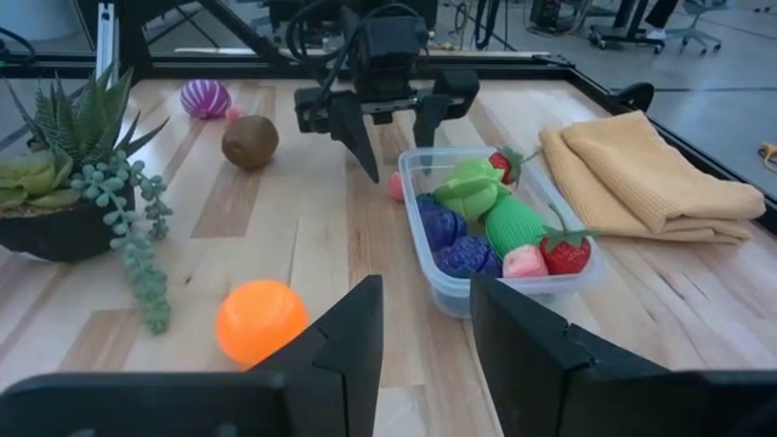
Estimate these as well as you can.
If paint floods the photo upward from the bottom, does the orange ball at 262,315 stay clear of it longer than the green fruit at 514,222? no
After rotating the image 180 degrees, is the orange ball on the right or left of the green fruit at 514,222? right
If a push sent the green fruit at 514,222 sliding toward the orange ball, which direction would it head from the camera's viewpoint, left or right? left
